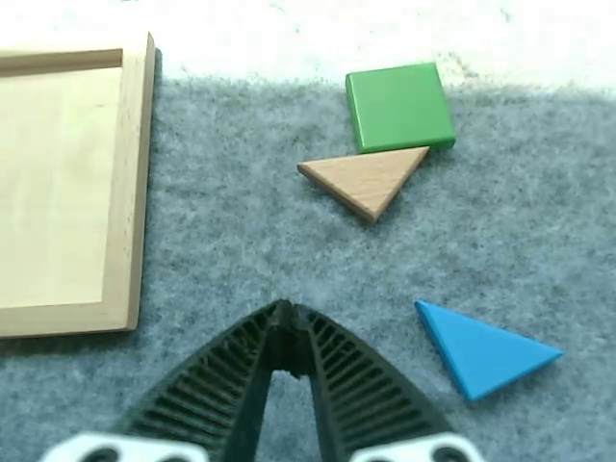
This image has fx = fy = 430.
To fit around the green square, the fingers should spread 1.4 in.
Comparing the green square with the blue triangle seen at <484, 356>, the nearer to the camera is the blue triangle.
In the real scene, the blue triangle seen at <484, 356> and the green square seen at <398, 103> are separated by 3.7 in, point to point.
